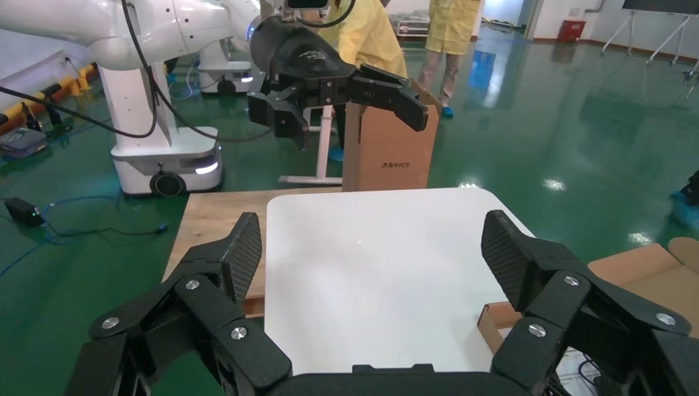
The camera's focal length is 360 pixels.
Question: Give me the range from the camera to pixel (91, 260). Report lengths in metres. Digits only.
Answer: 1.642

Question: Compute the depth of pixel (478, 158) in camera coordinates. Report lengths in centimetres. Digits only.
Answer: 261.9

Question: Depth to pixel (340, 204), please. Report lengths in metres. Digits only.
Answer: 0.849

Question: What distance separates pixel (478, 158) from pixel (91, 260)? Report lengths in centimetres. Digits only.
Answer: 241.1

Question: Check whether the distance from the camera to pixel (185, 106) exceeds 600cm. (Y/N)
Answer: N

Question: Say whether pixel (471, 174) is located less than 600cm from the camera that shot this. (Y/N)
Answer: Y

